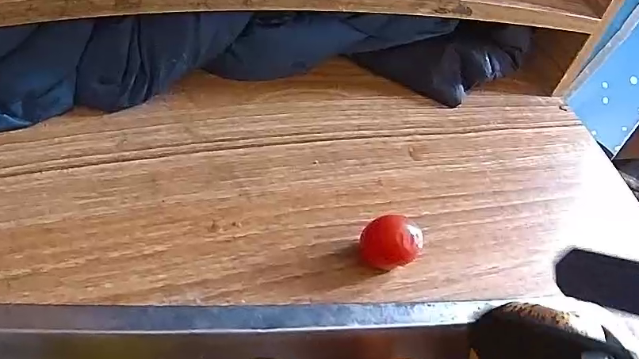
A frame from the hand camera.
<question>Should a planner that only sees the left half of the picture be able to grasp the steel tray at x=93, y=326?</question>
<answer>yes</answer>
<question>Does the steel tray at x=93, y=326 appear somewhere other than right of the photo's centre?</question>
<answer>yes</answer>
